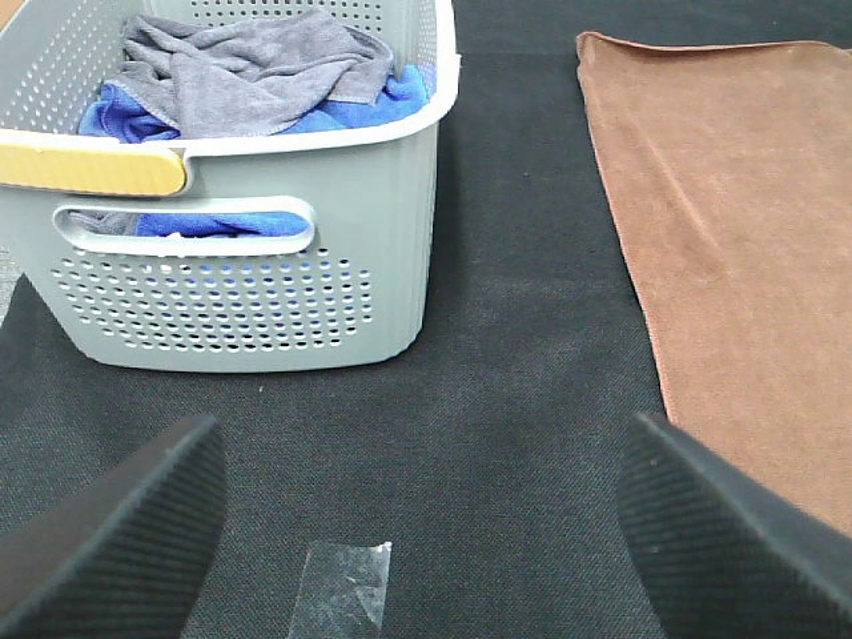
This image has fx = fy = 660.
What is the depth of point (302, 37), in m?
0.580
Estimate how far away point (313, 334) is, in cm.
39.3
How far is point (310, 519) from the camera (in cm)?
36.7
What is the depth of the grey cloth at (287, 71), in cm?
52.5
